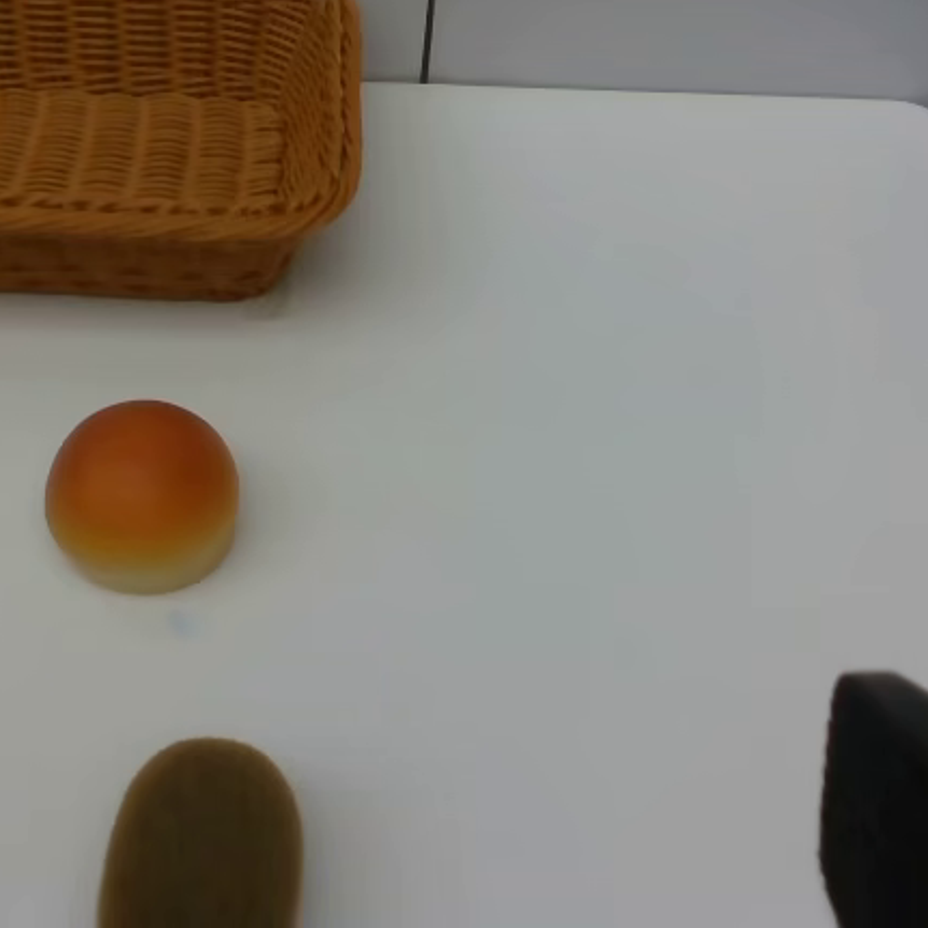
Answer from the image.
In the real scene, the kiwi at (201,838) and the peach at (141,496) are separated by 12 centimetres, point to point.
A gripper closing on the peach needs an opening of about 6 centimetres.
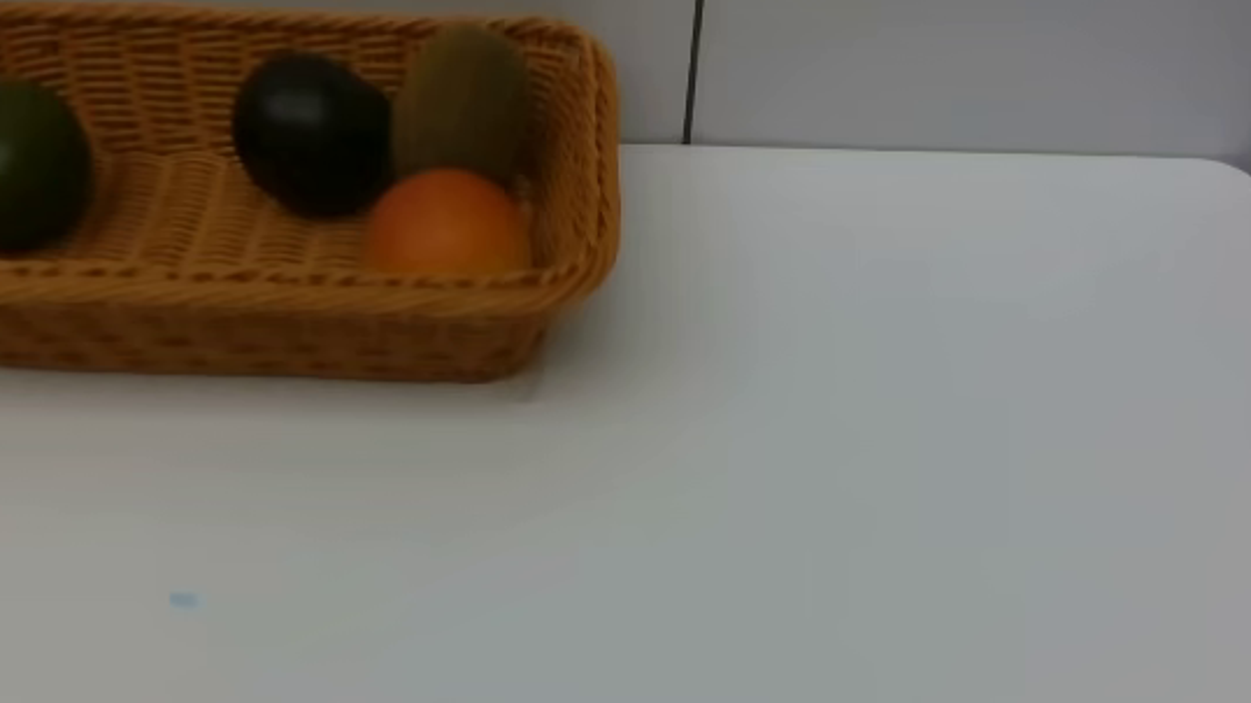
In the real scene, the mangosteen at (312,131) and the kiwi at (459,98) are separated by 6 centimetres, point to point.
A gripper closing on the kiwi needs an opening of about 6 centimetres.
